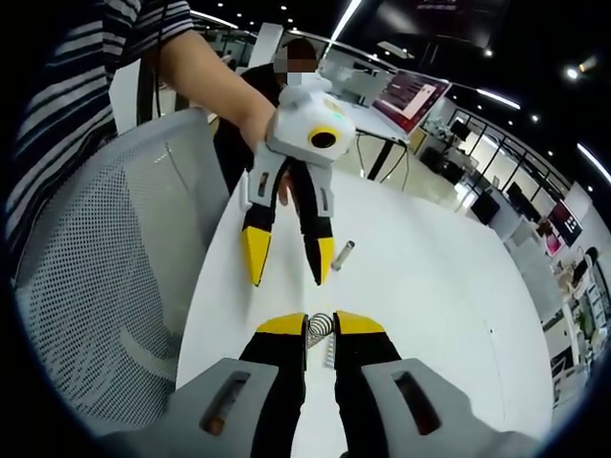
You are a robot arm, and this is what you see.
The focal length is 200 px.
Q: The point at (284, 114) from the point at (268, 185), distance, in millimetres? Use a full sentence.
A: A straight line from the point at (284, 114) to the point at (268, 185) would be 66 mm long.
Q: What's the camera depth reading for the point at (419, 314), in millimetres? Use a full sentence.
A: The point at (419, 314) is at a depth of 286 mm.
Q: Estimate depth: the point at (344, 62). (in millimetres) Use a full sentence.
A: Measured from the camera, the point at (344, 62) is 4019 mm away.
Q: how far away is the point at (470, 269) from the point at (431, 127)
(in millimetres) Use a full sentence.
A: In the real scene, the point at (431, 127) and the point at (470, 269) are separated by 5264 mm, point to point.
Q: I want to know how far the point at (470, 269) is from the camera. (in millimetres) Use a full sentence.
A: The z-distance from the camera to the point at (470, 269) is 435 mm.
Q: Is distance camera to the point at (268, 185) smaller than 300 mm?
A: Yes
